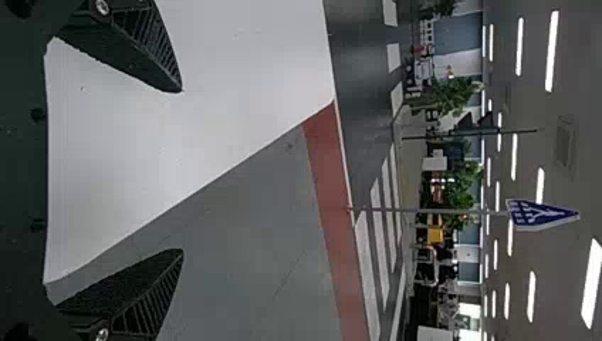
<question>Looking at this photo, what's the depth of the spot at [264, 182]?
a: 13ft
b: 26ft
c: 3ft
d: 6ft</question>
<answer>d</answer>
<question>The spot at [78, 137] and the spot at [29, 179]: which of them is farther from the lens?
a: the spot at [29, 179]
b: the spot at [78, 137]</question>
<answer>b</answer>
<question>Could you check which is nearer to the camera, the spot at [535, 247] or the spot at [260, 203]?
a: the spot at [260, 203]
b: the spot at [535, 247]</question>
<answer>a</answer>
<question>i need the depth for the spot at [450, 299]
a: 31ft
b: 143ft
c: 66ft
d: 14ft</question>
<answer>a</answer>
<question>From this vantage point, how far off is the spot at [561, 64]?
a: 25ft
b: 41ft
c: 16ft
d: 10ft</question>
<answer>c</answer>
